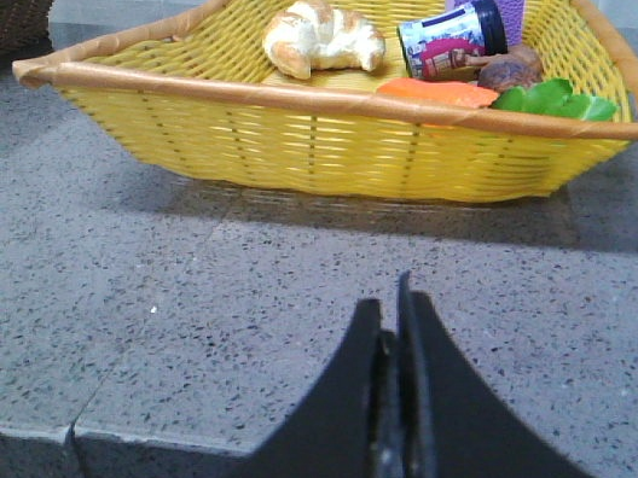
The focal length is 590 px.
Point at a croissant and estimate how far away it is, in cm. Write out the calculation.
Position in the image: (309, 36)
Edges: (262, 45), (376, 30)
Size in pixels = √((376 − 262)² + (45 − 30)²) = 115 px
Physical size ≈ 9.3 cm
Depth = focal length × physical size / size in pixels = 590 × 9.3 / 115 = 47.7 cm
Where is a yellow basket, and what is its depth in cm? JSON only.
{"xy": [186, 89], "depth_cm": 25.3}
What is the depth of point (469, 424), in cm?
7.0
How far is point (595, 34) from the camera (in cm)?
39.0
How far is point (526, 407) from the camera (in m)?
0.200
